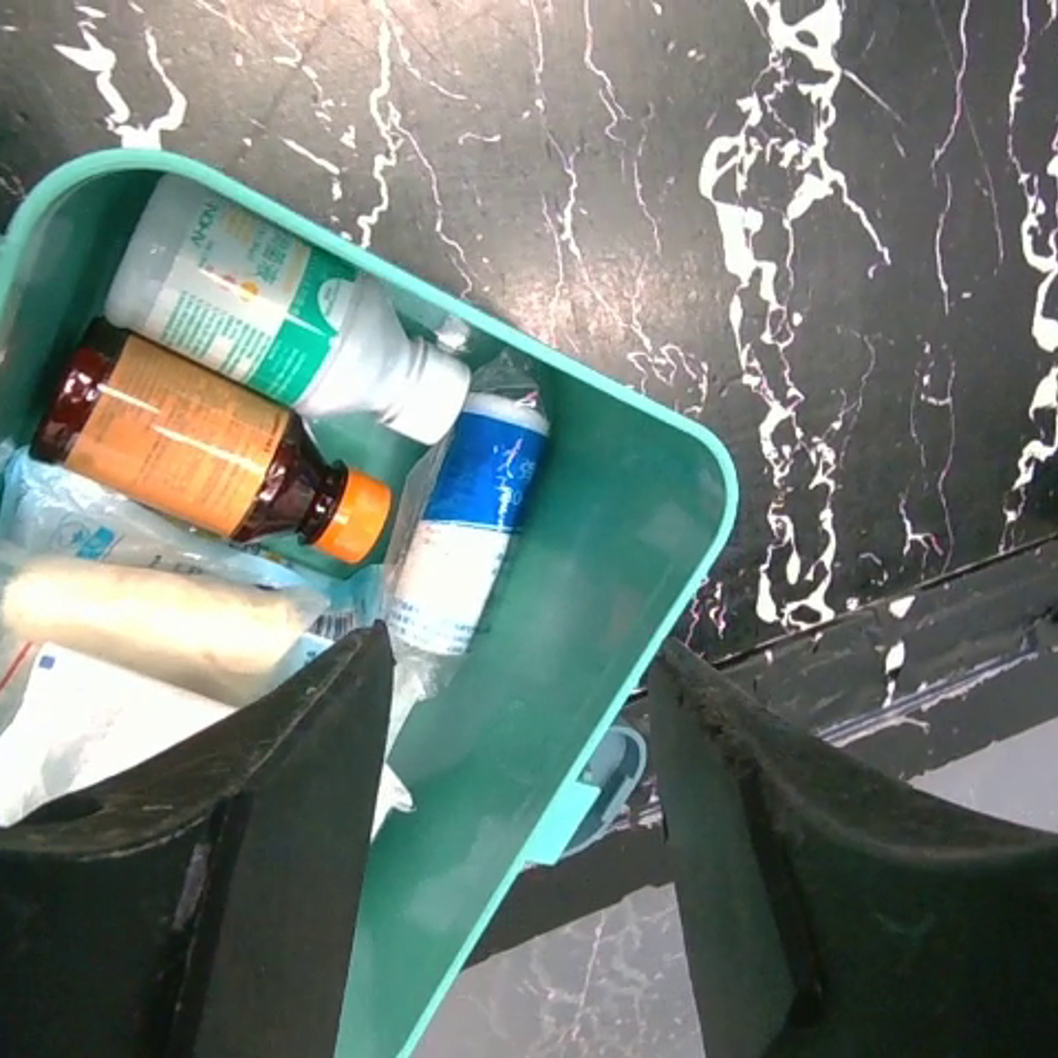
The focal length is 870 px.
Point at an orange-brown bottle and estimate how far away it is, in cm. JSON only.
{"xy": [142, 419], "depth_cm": 23.0}
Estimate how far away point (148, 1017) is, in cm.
6.3
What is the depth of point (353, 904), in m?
0.120
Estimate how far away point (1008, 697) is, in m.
0.460
